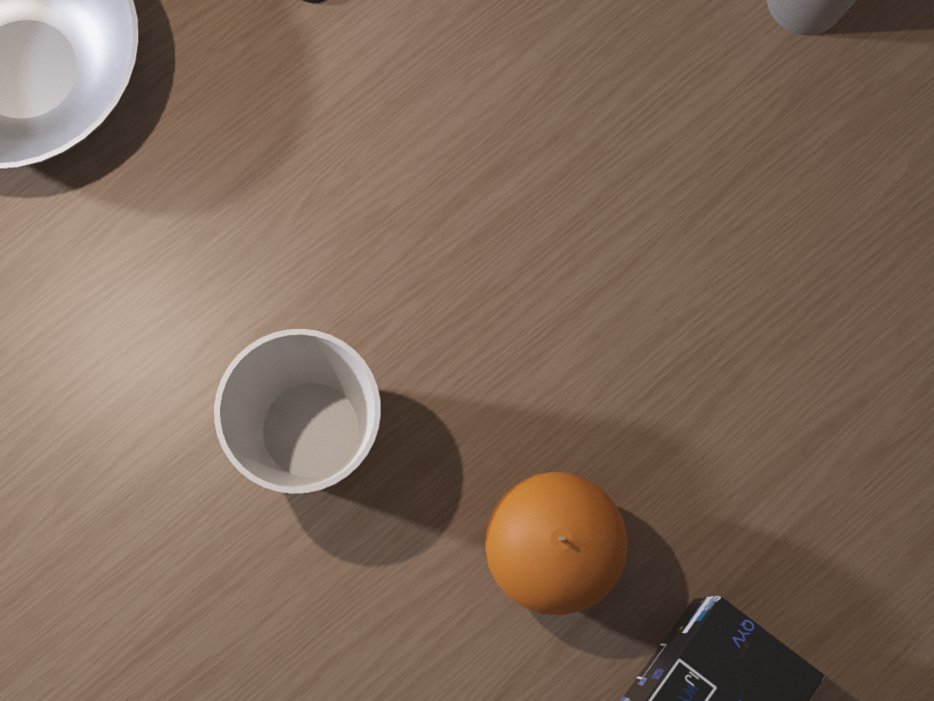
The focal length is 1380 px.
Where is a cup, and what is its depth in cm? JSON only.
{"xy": [297, 411], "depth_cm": 78.9}
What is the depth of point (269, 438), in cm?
78.5
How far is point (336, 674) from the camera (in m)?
0.764
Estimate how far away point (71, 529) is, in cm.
77.8
